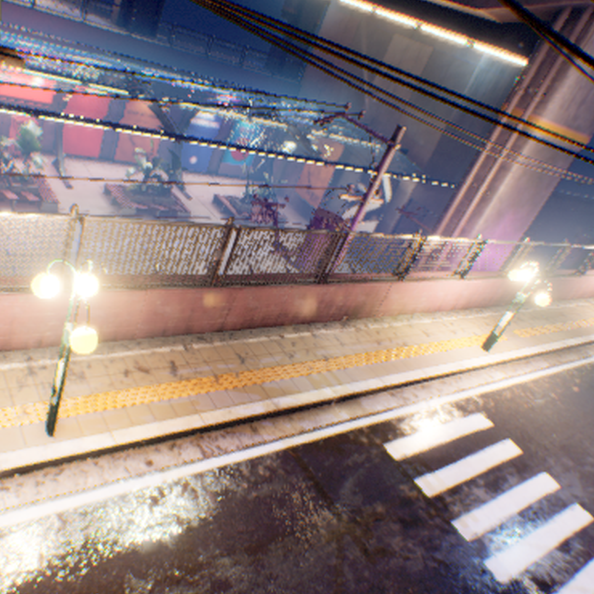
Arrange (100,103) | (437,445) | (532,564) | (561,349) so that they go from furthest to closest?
(100,103) → (561,349) → (437,445) → (532,564)

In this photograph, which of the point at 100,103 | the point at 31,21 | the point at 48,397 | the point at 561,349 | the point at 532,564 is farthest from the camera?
the point at 100,103

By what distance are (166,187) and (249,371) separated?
1904 centimetres

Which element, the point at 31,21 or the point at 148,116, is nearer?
the point at 31,21

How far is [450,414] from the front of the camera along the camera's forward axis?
1061 cm

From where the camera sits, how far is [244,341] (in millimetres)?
9585

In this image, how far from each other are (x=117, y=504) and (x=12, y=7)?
2616 cm

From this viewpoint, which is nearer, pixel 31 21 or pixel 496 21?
pixel 496 21

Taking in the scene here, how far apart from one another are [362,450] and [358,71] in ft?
93.4

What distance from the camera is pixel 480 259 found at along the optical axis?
57.6 feet

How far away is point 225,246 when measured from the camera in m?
8.21

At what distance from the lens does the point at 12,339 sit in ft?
22.7

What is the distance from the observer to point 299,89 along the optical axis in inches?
1401

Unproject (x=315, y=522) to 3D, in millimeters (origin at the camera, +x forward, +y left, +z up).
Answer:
(7018, -216, -3081)

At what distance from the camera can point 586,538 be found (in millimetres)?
9047

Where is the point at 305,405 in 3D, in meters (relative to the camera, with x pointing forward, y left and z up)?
(8.81, -0.11, -1.86)

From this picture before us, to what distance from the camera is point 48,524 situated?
549 cm

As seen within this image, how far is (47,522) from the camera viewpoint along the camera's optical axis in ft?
18.0

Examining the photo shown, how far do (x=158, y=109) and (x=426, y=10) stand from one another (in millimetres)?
9874

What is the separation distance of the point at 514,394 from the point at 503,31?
11.1m

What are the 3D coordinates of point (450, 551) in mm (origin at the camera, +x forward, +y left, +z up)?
(7571, -2159, -3664)

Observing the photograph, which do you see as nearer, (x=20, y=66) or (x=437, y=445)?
(x=20, y=66)

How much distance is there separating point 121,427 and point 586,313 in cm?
1778
